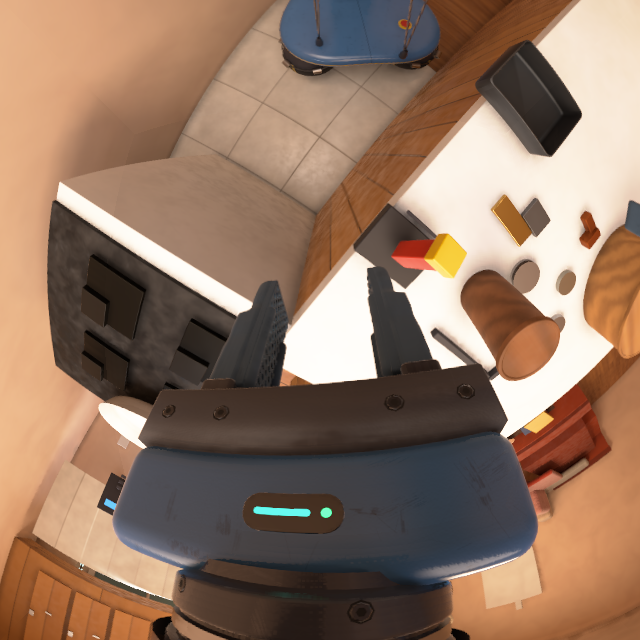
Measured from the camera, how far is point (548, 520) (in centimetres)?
180.1

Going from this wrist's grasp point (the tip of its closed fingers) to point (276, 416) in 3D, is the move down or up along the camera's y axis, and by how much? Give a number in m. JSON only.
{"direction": "down", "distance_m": 0.037}

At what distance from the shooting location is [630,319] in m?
0.277

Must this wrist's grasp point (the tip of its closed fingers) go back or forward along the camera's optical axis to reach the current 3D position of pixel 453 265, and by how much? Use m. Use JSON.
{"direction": "forward", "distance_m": 0.096}

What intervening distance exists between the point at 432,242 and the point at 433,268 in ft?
0.094

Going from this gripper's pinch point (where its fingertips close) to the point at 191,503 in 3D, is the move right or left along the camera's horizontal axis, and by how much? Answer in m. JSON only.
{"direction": "left", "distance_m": 0.030}

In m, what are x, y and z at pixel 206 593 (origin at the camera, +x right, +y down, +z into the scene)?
(-0.018, 0.043, 0.025)

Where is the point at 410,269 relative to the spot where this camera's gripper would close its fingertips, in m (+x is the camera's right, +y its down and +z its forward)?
(0.126, -0.058, 0.220)

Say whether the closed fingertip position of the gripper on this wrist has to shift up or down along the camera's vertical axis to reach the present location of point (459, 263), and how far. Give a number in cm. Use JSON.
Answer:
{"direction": "up", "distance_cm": 4.4}

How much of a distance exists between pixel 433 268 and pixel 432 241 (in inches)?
1.16

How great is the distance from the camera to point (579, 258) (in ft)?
1.164

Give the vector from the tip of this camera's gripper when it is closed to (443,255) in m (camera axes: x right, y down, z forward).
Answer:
(0.117, -0.049, 0.091)

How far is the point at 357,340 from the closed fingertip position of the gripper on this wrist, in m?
0.335

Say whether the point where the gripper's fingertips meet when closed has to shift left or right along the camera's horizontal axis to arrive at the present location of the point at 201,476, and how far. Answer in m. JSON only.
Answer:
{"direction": "left", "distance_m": 0.029}

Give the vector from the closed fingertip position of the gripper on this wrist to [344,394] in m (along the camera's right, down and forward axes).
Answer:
(0.003, 0.032, -0.089)

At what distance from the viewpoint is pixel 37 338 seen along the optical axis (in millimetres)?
672

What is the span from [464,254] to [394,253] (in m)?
0.102

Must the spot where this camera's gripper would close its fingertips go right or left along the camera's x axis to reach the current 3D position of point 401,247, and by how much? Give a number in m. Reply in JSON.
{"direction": "right", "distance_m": 0.099}

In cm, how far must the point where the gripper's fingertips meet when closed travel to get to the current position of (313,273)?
40.8

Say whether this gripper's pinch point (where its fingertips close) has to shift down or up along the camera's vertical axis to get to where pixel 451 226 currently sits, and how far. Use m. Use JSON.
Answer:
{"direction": "up", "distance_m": 0.124}
